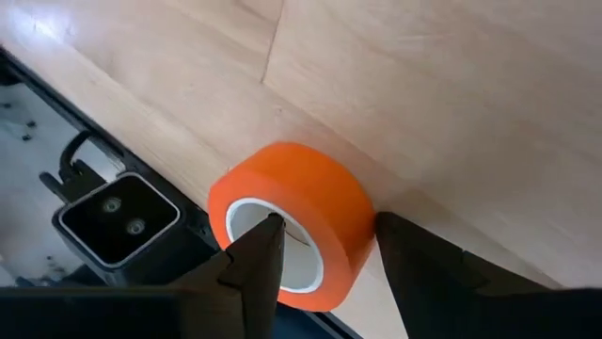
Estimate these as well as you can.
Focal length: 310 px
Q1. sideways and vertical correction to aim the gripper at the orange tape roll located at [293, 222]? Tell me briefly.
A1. 13 millimeters left and 7 millimeters up.

